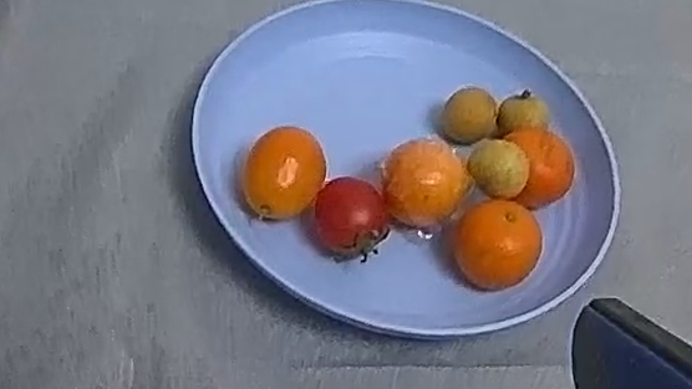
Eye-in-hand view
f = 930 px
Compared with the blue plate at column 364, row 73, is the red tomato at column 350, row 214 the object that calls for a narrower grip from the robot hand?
yes
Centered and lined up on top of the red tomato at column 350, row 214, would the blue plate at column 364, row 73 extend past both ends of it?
yes
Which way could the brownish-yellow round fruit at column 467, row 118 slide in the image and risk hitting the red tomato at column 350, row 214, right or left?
left
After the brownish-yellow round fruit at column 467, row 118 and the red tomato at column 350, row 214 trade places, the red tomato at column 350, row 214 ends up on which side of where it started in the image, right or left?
right
